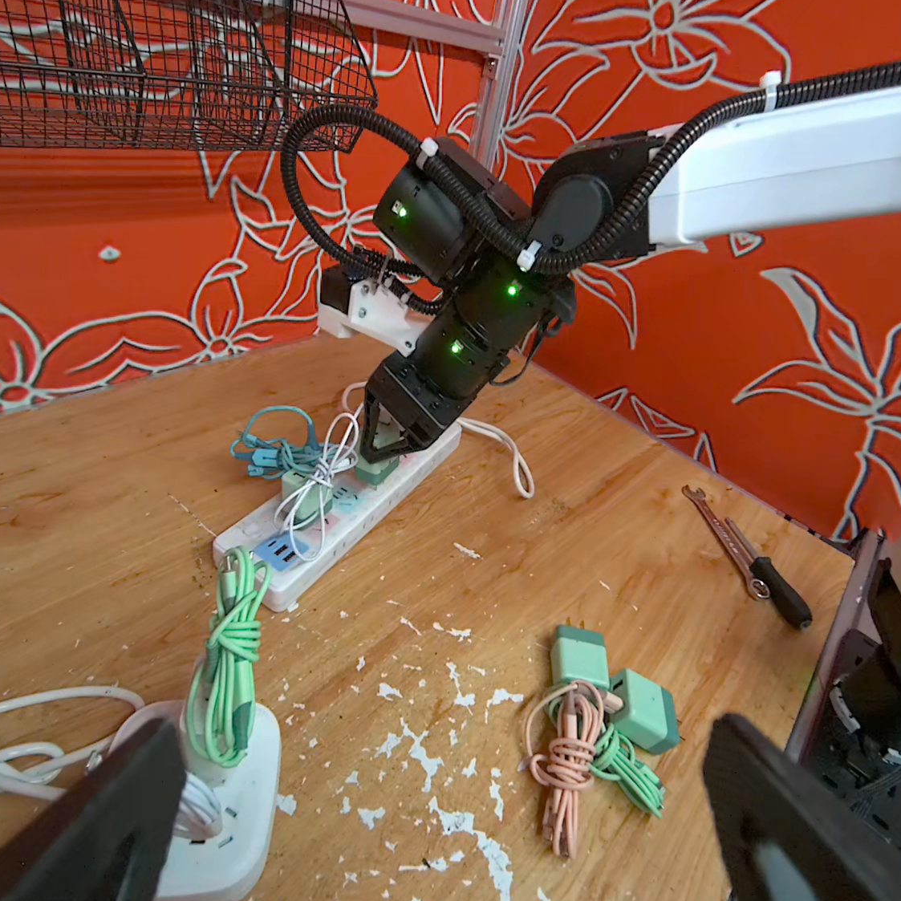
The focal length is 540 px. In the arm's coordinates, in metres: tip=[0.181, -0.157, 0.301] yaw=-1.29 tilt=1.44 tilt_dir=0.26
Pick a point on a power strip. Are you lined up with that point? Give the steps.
Power strip: at (379, 506)
Where the gripper would land if it went straight down: below the image
Gap right in the image ≈ -0.012 m
Gap up in the image ≈ 0.346 m
Image right, in the arm's axes = (cos(yaw), sin(yaw)) = (cos(-1.29), sin(-1.29)) = (0.277, -0.961)
Image up, in the arm's axes = (-sin(yaw), cos(yaw)) = (0.961, 0.277)
Move = gap right × image right + gap up × image up = -0.012 × (0.277, -0.961) + 0.346 × (0.961, 0.277) = (0.329, 0.107) m
Goal = tip + move = (0.181, -0.157) + (0.329, 0.107) = (0.510, -0.050) m
Distance to move = √(0.329² + 0.107²) = 0.346 m
Lined up (within 0.02 m)? 0.346 ≥ 0.02, so no
